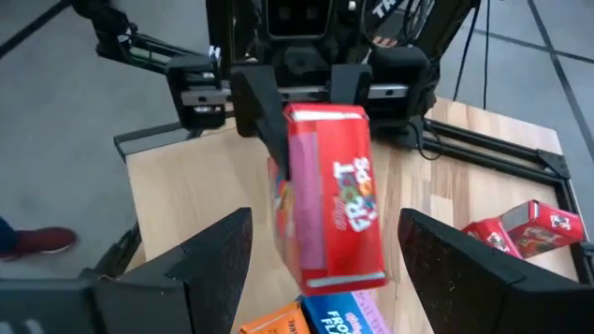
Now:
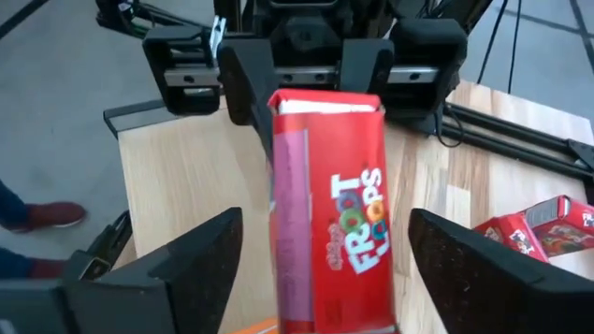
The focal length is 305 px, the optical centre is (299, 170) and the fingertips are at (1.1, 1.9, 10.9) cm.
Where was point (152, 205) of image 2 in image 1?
[161, 221]
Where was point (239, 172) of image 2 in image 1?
[238, 188]
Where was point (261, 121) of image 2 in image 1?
[268, 132]
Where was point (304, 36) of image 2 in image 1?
[299, 63]
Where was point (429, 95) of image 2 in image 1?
[402, 108]
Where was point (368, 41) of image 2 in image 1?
[351, 65]
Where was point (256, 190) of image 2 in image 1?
[255, 203]
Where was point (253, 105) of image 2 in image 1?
[259, 119]
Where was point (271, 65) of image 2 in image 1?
[275, 86]
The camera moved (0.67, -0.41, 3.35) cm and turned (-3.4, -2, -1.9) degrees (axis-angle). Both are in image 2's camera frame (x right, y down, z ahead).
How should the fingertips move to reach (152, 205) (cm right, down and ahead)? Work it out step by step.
Match in image 1: (161, 221)
Lens distortion: small
With the camera's turn undone = (161, 221) rotated by (3.4, 2, 1.9) degrees = (173, 198)
Disparity in x = 173 - 152 = 21 px
Pixels from centre = 173 - 299 = -126 px
Depth = (focal length * move right - pixels from centre * move ahead) / disparity = (305 * 0.67 - (-126) * 3.35) / 21 = (204.35 - (-422.1)) / 21 = 626.45 / 21 = 29.8 cm
Right of the camera = (x - centre x) * depth / focal length = (152 - 299) * 29.8 / 305 = -14.4 cm
Down from the camera = (y - centre y) * depth / focal length = (205 - 170) * 29.8 / 305 = 3.4 cm
From the fingertips = (right, down, depth) - fingertips = (-14.4, 3.4, 29.8) - (1.1, 1.9, 10.9) = (-15.5, 1.5, 18.9) cm
Between the fingers? no
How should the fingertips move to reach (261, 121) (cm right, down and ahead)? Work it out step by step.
Match in image 1: (268, 132)
Lens distortion: small
With the camera's turn undone = (268, 132) rotated by (3.4, 2, 1.9) degrees = (280, 113)
Disparity in x = 280 - 261 = 19 px
Pixels from centre = 280 - 299 = -19 px
Depth = (focal length * move right - pixels from centre * move ahead) / disparity = (305 * 0.67 - (-19) * 3.35) / 19 = (204.35 - (-63.65)) / 19 = 268 / 19 = 14.1 cm
Right of the camera = (x - centre x) * depth / focal length = (261 - 299) * 14.1 / 305 = -1.8 cm
Down from the camera = (y - centre y) * depth / focal length = (121 - 170) * 14.1 / 305 = -2.3 cm
From the fingertips = (right, down, depth) - fingertips = (-1.8, -2.3, 14.1) - (1.1, 1.9, 10.9) = (-2.9, -4.2, 3.2) cm
Between the fingers? no
